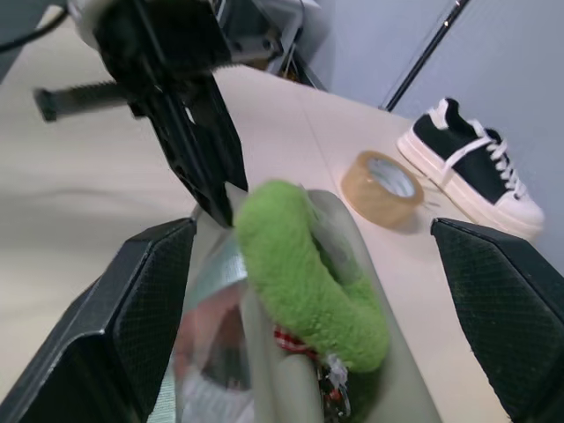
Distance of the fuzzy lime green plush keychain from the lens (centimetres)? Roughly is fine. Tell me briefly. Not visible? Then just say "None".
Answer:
The fuzzy lime green plush keychain sits 9cm from the camera.
